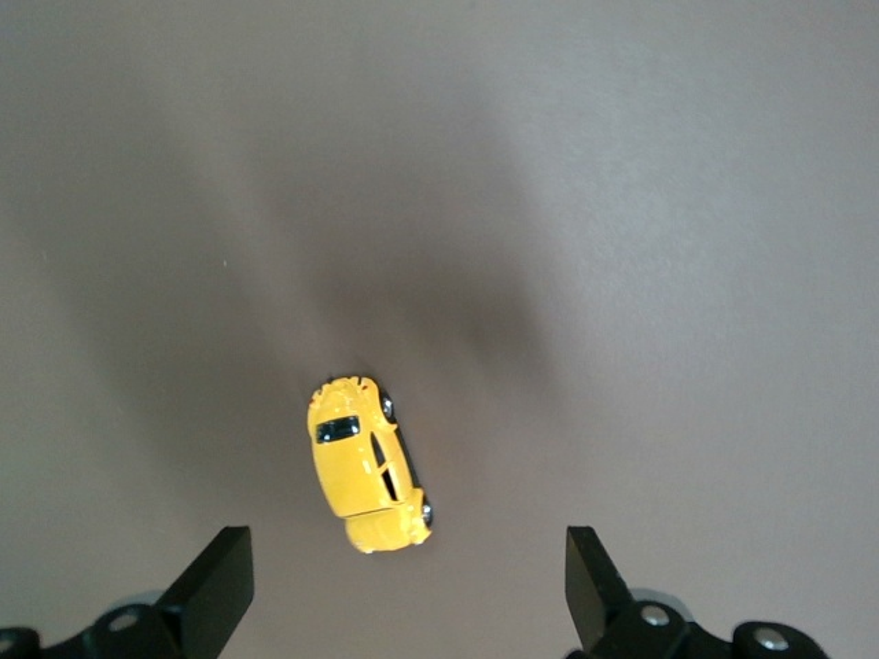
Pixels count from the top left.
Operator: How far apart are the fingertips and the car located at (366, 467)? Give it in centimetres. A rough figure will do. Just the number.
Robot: 12
